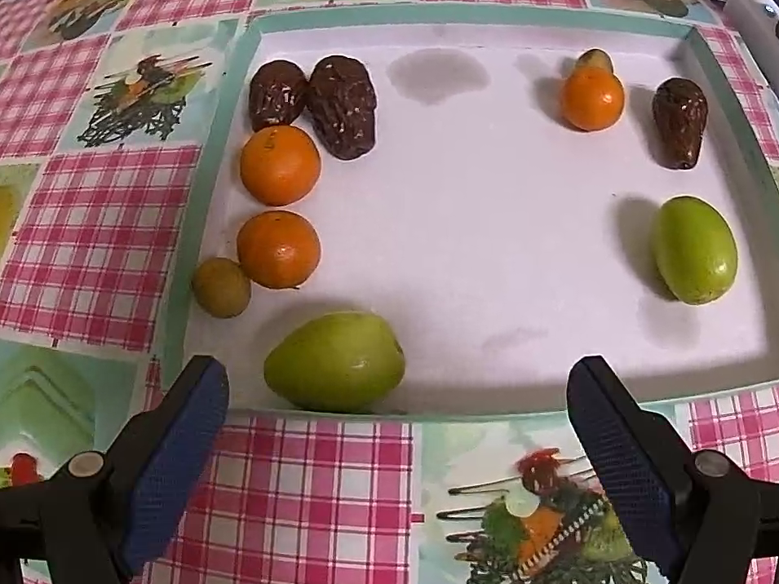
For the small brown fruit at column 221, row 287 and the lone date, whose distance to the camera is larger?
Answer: the lone date
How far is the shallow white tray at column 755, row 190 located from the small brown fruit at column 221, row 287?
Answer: 0.276 m
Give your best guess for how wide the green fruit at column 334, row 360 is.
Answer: 0.037 m
